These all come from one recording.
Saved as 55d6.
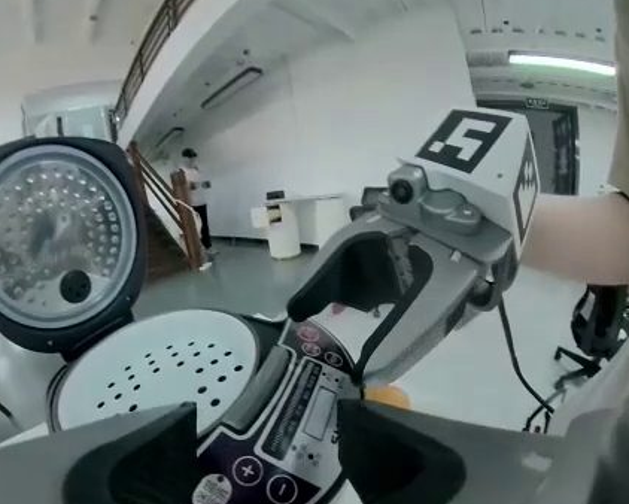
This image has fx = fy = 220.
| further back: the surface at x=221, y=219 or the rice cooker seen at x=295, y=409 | The surface at x=221, y=219 |
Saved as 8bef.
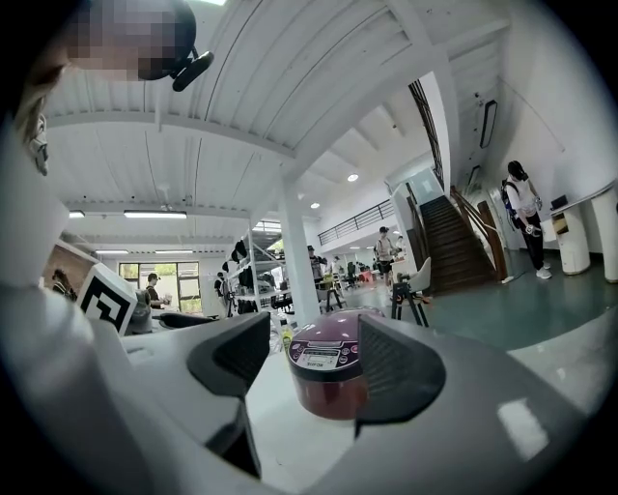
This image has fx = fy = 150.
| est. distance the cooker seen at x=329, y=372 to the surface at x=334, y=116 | 192 centimetres |
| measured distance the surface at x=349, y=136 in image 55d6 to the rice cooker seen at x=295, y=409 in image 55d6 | 274 centimetres |
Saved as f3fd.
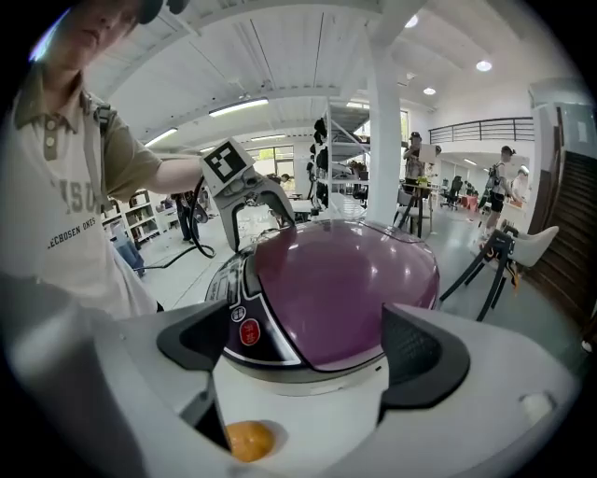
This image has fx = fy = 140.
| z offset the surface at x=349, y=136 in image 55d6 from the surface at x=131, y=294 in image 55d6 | 218 centimetres |
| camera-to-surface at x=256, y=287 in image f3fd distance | 14 centimetres |
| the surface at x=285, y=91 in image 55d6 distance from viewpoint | 269 centimetres |
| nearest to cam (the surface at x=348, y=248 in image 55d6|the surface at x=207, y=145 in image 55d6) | The surface at x=348, y=248 in image 55d6 |
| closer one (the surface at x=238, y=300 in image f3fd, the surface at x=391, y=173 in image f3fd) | The surface at x=238, y=300 in image f3fd |
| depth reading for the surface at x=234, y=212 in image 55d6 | 395 centimetres |
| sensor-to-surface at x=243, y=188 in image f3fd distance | 23 centimetres |
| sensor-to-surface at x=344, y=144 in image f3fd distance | 133 centimetres |
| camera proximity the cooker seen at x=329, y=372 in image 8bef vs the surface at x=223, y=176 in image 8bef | The cooker seen at x=329, y=372 in image 8bef |
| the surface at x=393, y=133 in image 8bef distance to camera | 484 centimetres |
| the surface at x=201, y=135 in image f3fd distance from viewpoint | 345 centimetres |
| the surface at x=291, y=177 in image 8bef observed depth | 205 centimetres |
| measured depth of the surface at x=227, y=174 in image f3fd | 19 centimetres |
